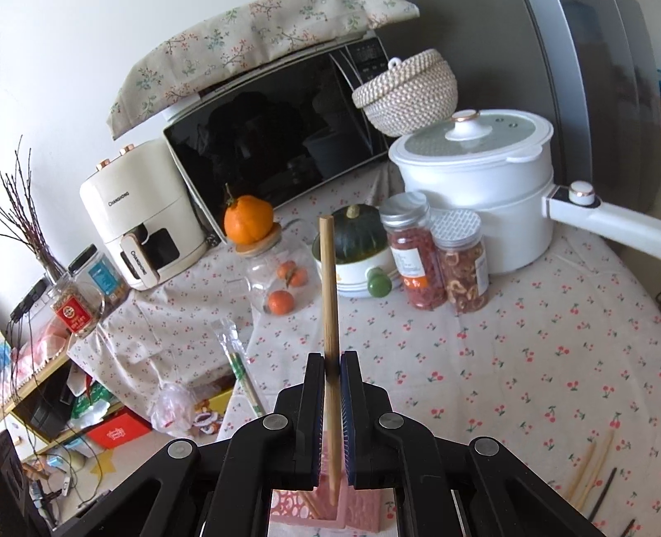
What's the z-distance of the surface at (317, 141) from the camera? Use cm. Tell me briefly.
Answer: Along the camera's viewing axis, the surface at (317, 141) is 55.4 cm out.
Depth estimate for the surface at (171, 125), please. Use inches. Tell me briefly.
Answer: From where the picture was taken, the surface at (171, 125) is about 17.1 in away.
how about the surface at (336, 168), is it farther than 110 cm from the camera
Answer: Nope.
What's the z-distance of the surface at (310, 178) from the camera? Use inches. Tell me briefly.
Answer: The surface at (310, 178) has a depth from the camera of 22.9 in.
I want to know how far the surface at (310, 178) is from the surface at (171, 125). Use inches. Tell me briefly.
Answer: Taking depth into account, the surface at (310, 178) and the surface at (171, 125) are 11.4 in apart.
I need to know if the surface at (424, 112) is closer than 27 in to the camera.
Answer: Yep.
